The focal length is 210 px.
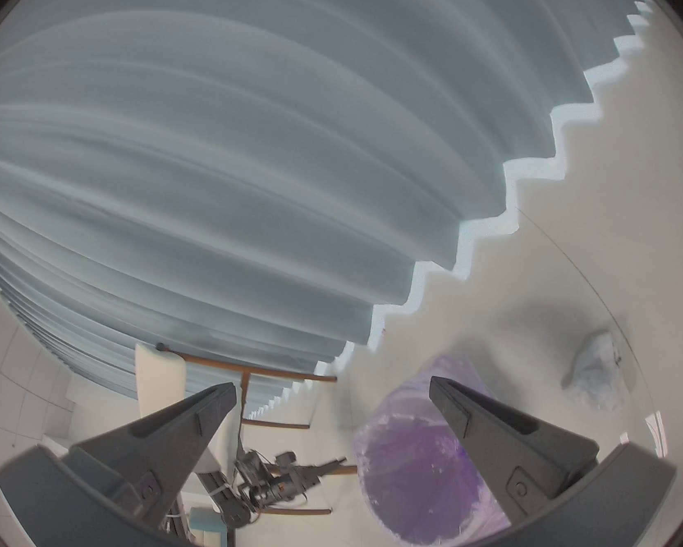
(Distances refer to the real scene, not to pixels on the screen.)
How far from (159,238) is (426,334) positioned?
777mm

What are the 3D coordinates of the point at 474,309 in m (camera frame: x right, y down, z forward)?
(0.304, 0.079, 0.435)

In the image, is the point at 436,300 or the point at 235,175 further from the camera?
the point at 436,300

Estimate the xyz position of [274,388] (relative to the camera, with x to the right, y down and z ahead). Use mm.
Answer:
(-434, 745, 1237)

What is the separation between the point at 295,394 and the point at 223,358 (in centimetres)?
55.7

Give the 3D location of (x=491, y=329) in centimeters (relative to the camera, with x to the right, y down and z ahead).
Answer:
(31.6, 11.3, 38.2)

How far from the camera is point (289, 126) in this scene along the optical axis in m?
0.319

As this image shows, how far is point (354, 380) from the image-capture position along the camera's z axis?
2.434 feet

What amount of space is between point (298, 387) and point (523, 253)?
1.239 m

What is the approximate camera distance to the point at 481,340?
1.298 feet

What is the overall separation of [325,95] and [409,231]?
296mm

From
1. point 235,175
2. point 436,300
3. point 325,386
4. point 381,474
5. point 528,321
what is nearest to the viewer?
point 381,474

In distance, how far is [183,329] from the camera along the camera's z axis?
0.656 m

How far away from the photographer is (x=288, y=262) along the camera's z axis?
19.01 inches

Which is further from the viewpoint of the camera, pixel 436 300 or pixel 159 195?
pixel 436 300

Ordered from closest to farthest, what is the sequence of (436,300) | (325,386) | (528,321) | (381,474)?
(381,474) < (528,321) < (436,300) < (325,386)

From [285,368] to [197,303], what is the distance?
0.513 meters

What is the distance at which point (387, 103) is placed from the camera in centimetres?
25.9

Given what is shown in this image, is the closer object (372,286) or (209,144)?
(209,144)

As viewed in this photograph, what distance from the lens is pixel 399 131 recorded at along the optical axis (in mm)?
308

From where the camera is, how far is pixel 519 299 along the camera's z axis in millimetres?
346

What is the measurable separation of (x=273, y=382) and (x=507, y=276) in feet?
4.161

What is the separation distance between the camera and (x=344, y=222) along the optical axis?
0.523 m
